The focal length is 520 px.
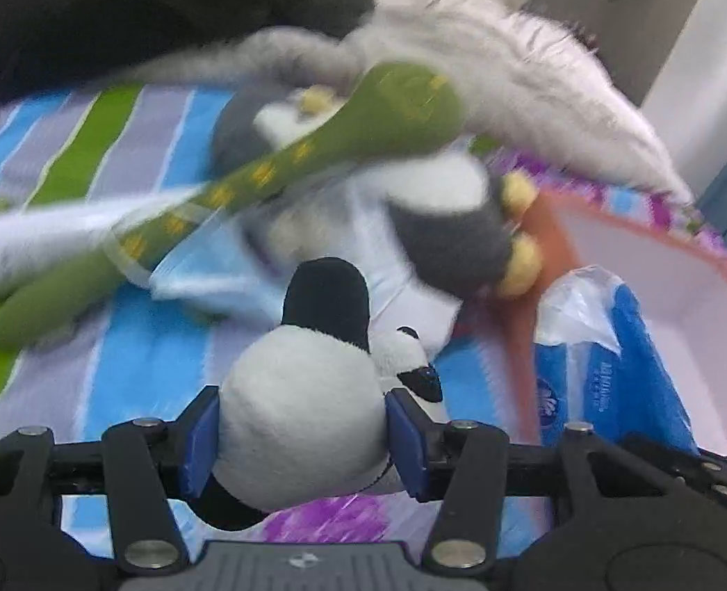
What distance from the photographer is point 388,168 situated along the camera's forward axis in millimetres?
440

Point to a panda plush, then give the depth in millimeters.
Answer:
(301,398), 129 millimeters

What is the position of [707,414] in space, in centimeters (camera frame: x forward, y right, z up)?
(51.1, 41.4, -14.2)

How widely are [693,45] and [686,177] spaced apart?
70.9 cm

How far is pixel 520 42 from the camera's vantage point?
43.02 inches

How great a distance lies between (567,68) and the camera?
1.147 meters

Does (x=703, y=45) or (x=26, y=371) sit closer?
(x=26, y=371)

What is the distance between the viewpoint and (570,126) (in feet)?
2.610

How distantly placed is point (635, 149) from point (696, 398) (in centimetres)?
59.5

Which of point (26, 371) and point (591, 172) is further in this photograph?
point (591, 172)

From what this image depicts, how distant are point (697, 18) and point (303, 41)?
178.6cm

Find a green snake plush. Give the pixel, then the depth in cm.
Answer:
(238, 189), 37.4 cm

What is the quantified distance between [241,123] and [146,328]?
0.667 feet

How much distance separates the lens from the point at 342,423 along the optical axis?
0.129 m

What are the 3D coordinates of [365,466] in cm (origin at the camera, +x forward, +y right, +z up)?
(13.3, 0.1, -4.5)

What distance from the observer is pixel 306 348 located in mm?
139

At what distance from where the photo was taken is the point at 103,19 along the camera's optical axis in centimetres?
46.4

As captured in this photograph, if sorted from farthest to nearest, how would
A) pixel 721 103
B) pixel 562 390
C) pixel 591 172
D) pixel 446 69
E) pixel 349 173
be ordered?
pixel 721 103 → pixel 591 172 → pixel 446 69 → pixel 349 173 → pixel 562 390

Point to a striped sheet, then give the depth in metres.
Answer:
[44, 168], 0.410 metres

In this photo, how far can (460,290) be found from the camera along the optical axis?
435 millimetres
